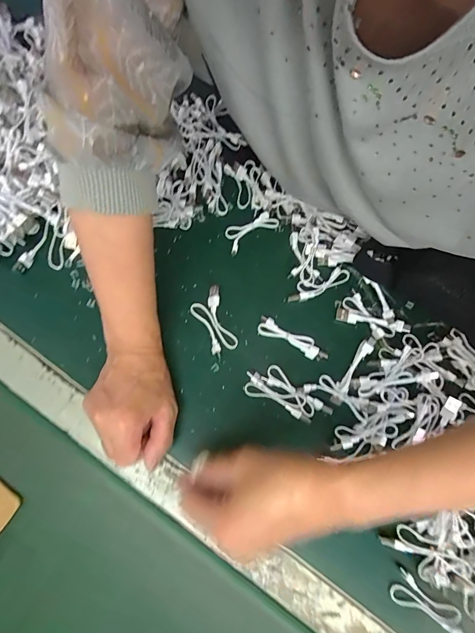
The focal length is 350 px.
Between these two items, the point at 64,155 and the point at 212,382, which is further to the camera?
the point at 212,382

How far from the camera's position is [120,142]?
237mm

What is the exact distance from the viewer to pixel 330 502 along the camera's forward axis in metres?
0.228

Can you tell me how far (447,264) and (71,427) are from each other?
409 mm

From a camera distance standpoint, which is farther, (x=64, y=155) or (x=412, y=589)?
(x=412, y=589)

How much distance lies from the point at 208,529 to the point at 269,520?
45mm

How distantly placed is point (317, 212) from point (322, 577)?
0.379m

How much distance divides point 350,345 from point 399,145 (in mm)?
222

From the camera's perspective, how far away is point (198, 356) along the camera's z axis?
377mm

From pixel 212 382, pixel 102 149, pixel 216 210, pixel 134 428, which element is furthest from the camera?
pixel 216 210

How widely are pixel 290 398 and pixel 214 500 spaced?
0.453 feet

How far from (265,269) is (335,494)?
0.248 meters

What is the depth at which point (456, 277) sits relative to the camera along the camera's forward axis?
0.343 meters

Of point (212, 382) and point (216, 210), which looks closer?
point (212, 382)

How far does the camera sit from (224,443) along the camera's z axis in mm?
357

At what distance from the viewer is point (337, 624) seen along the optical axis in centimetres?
32.5

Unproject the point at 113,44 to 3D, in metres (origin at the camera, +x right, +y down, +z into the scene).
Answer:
(-0.072, -0.158, 0.205)

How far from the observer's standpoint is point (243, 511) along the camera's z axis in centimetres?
23.6

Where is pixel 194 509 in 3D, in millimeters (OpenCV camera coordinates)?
(-32, 145, 262)

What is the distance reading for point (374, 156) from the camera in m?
0.227

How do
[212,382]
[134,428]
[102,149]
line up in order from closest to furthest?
[102,149], [134,428], [212,382]

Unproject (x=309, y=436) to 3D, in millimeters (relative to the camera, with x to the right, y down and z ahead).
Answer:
(73, 122, 352)

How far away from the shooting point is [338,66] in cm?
18.8
